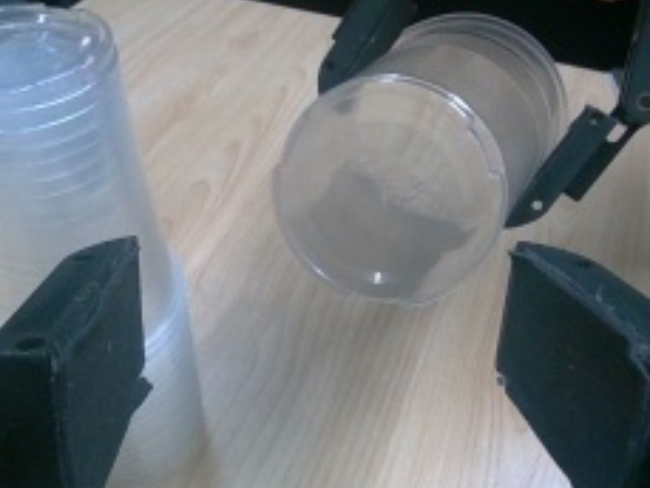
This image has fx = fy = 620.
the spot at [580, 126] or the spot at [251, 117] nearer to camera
spot at [580, 126]
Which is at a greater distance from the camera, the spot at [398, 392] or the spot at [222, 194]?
spot at [222, 194]
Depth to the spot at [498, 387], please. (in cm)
30.7
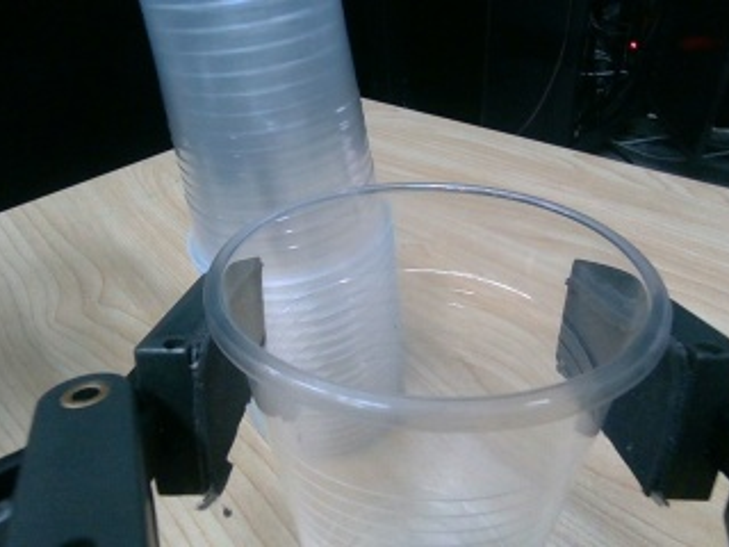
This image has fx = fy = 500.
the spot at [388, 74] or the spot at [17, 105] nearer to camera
spot at [17, 105]
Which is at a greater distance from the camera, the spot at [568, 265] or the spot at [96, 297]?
spot at [96, 297]
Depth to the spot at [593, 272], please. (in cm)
8.0
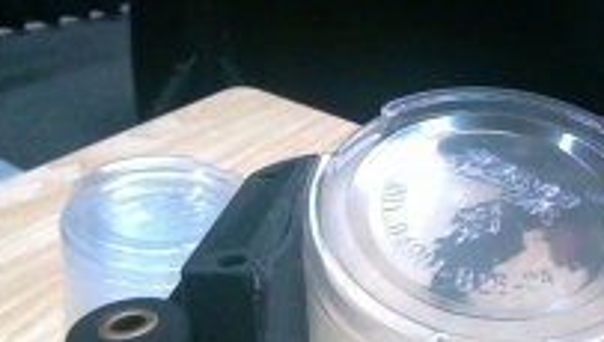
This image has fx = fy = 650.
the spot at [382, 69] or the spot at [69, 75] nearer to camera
spot at [382, 69]
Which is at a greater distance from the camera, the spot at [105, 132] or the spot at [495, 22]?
spot at [105, 132]
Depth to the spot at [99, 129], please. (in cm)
189.2
